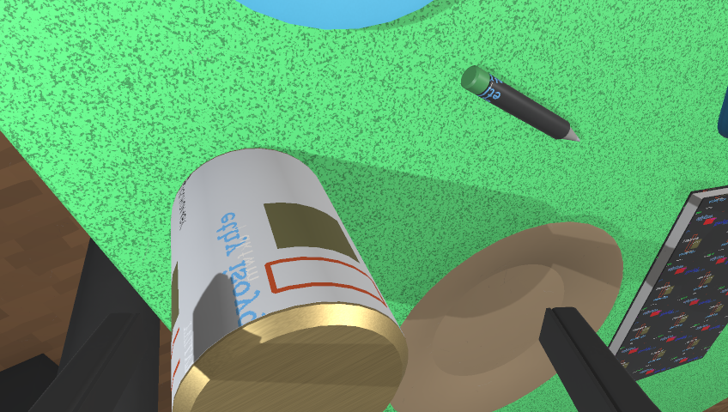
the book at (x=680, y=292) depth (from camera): 0.411 m
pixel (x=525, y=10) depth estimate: 0.216 m
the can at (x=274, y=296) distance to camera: 0.123 m
